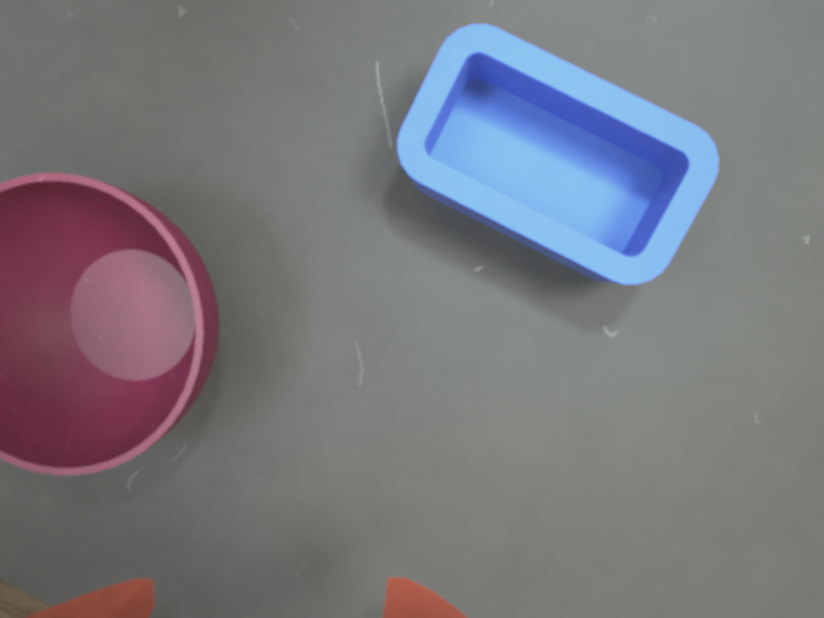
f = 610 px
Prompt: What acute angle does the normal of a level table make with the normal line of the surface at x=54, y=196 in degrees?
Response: ~76 degrees.

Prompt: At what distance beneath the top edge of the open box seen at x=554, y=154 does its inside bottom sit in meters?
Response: ~0.024 m.

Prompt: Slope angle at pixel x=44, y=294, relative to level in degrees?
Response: ~51 degrees.

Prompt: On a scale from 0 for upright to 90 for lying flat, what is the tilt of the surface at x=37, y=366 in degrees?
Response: ~35 degrees.

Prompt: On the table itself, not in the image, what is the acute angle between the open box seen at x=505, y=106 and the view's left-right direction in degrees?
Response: ~27 degrees.

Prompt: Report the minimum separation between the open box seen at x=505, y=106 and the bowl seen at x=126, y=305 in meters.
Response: ~0.065 m.

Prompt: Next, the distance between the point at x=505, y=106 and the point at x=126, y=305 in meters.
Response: ~0.144 m.

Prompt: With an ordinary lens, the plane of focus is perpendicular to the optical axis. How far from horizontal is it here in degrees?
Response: ~6 degrees.

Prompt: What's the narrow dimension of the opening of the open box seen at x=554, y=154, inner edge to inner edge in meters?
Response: ~0.032 m.

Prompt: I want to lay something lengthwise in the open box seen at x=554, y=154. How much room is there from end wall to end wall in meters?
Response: ~0.068 m.

